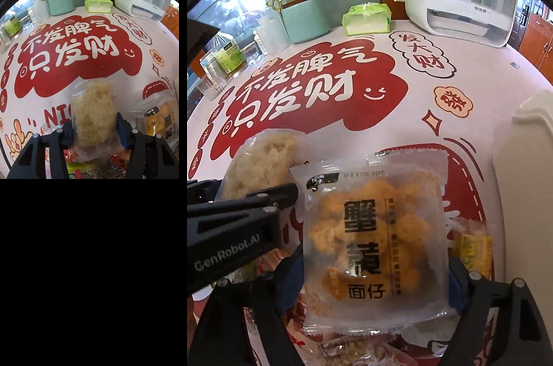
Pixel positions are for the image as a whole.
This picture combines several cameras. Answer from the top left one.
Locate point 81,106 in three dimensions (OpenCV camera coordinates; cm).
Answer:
(-1.0, 2.0, 9.4)

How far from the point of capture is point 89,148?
0.269 feet

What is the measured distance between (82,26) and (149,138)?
0.285m

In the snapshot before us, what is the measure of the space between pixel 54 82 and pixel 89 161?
0.148 meters

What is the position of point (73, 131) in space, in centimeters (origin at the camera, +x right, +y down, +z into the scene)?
(-1.9, 4.9, 8.9)

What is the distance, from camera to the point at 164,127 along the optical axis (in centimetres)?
7.3

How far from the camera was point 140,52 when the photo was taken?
165 millimetres

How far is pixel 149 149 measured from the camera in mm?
53

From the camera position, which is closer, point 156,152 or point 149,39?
point 156,152

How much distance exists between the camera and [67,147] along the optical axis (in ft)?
0.214

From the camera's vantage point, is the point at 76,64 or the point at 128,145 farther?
the point at 76,64

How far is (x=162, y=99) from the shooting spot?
9.3 cm

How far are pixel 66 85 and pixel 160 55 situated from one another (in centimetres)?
26.0

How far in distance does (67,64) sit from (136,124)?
16.4 centimetres

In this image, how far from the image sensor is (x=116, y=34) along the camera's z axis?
183mm

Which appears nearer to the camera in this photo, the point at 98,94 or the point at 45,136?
the point at 45,136

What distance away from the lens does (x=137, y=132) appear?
6.6 cm
